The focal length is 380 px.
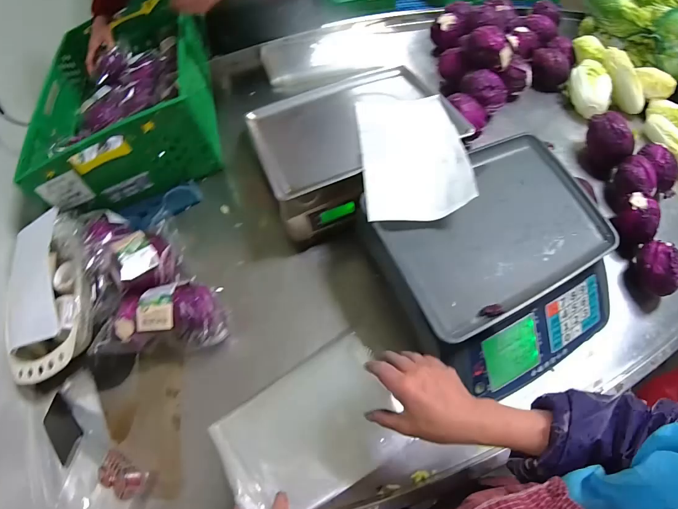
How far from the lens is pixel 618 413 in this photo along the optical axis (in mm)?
249

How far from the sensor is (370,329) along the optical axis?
54.6 centimetres

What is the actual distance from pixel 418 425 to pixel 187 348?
35.0cm

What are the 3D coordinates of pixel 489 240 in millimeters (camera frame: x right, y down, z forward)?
(198, -20, 474)

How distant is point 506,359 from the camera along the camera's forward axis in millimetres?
463

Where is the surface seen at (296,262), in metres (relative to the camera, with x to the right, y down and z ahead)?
(-0.068, 0.013, 0.614)

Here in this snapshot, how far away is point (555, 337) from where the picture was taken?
1.546ft

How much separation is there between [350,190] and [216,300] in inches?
10.71

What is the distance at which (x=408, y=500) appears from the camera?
422mm

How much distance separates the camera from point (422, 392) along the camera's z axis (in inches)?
13.10

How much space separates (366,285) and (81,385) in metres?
0.530

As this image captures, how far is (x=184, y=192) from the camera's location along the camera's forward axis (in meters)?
0.684

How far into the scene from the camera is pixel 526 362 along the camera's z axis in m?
0.470

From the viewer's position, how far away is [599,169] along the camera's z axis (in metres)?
0.681

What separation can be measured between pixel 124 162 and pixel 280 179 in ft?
1.050

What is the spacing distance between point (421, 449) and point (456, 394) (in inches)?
7.28

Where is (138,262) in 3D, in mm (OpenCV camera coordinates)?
(-307, 8, 526)
